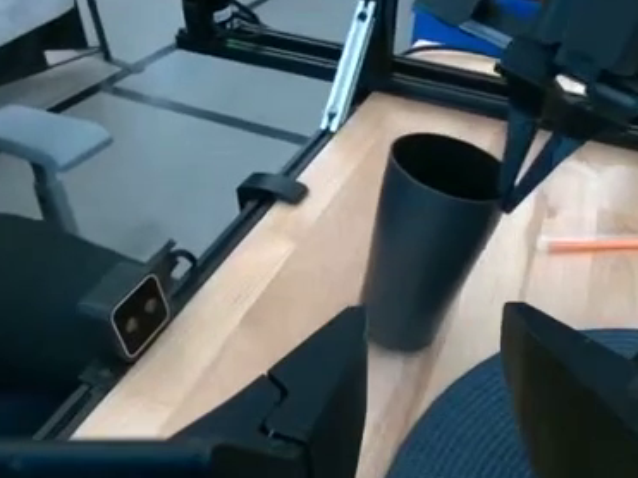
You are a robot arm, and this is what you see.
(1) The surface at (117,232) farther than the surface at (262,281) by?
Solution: It's 1306 millimeters deeper.
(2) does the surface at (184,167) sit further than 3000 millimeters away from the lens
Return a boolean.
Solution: false
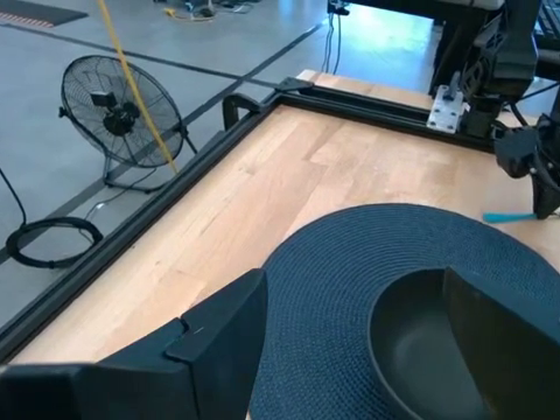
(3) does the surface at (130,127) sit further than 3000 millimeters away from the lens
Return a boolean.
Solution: false
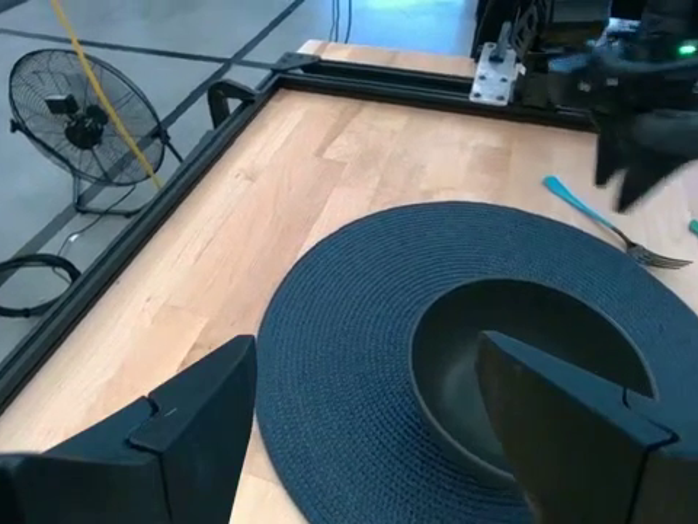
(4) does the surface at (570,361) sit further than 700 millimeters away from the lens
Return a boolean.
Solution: false
